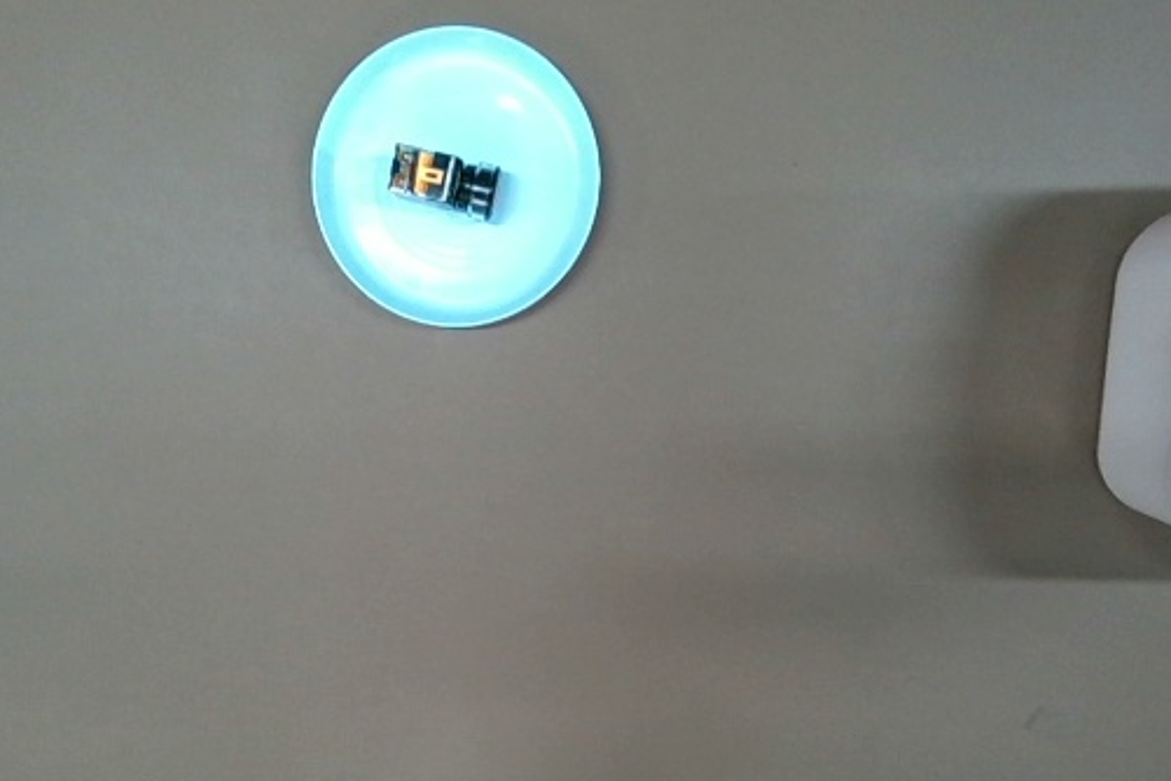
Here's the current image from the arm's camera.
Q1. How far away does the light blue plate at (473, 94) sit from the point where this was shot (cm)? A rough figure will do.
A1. 58

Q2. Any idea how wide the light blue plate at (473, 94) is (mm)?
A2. 185

